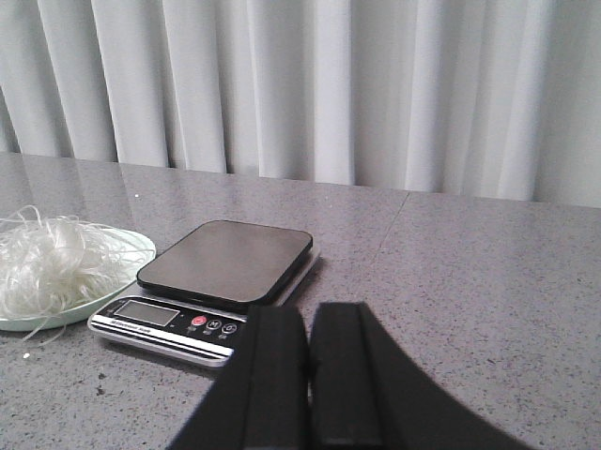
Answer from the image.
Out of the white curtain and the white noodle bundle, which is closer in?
the white noodle bundle
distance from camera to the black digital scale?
40.7 cm
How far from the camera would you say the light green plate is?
41.5 cm
